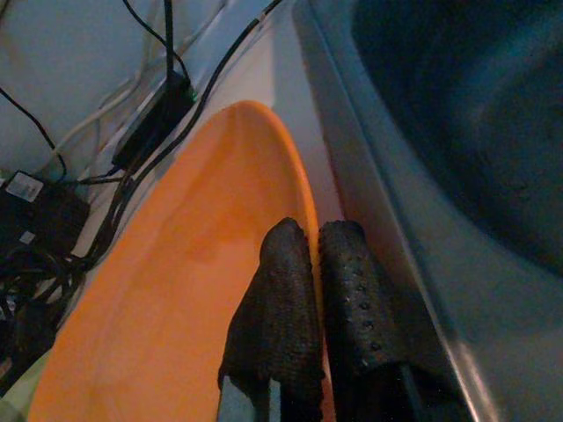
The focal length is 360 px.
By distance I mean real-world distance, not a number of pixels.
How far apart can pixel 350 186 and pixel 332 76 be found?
10.1 centimetres

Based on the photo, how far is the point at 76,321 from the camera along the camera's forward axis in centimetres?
22.7

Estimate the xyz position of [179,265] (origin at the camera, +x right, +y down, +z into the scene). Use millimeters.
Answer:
(-67, 33, 229)

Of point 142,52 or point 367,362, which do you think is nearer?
point 367,362

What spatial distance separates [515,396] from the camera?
0.08 meters

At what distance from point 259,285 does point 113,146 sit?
0.50 m

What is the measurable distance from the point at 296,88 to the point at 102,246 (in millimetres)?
275

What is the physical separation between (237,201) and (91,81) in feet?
1.16

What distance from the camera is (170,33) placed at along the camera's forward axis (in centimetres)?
33.7

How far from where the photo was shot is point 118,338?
22.4cm

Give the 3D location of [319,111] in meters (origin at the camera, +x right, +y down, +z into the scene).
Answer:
(0.022, -0.061, 0.209)

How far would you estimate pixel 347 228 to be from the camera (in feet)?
0.28

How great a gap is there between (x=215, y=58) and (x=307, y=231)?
0.38 metres

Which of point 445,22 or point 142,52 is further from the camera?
point 142,52

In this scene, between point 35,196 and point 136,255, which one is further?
point 35,196

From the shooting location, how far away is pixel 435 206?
0.12 metres

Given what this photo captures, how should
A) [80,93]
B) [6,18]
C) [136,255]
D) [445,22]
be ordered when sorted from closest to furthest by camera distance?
[136,255] < [445,22] < [6,18] < [80,93]

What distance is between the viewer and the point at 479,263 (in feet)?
0.33

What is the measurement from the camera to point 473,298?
3.75 inches

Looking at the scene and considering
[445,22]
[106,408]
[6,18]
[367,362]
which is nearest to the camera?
[367,362]

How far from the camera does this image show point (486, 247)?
0.335 ft

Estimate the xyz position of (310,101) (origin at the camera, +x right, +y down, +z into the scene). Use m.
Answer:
(0.017, -0.071, 0.223)

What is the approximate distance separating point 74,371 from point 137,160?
0.27 meters
